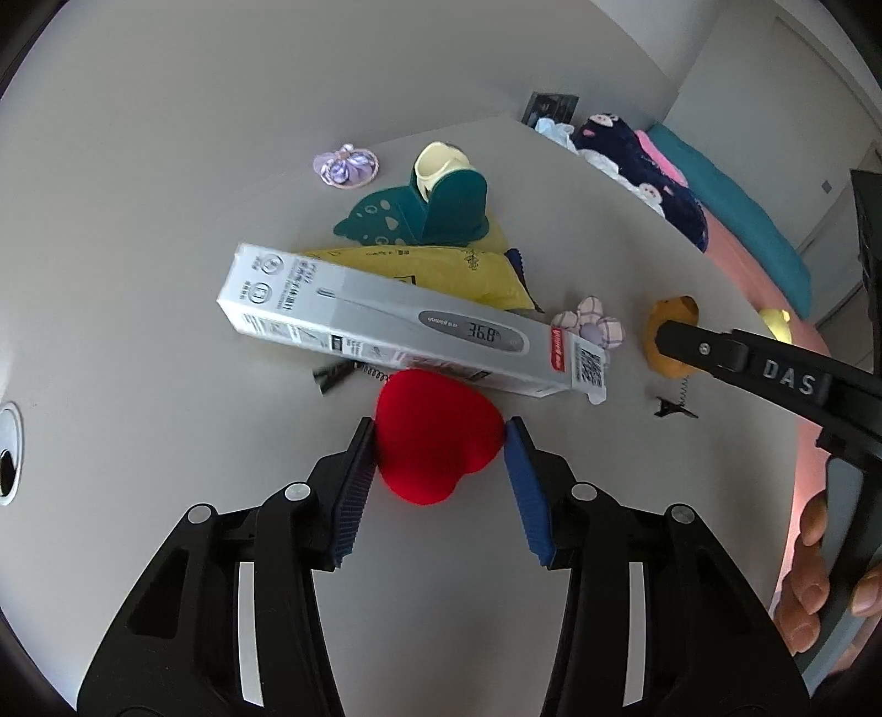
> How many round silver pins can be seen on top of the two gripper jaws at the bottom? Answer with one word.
Four
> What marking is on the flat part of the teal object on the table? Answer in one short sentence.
It has pale spots.
> What's the straight distance from the yellow packet at [436, 271] over to the grey table at [166, 221]?
Around 17.3 cm.
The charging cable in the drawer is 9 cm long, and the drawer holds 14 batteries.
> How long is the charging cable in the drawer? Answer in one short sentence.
The charging cable is 9 cm long.
> How wide must the gripper open to fit around the red plush heart at [436, 436]?
Around 4.3 cm.
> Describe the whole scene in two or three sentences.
A black gripper holds a soft red object over a pale tabletop, with a long printed box and several small items just beyond it. A hand holds a second black tool on the right. Colourful fabrics lie in the background beyond the table's edge.
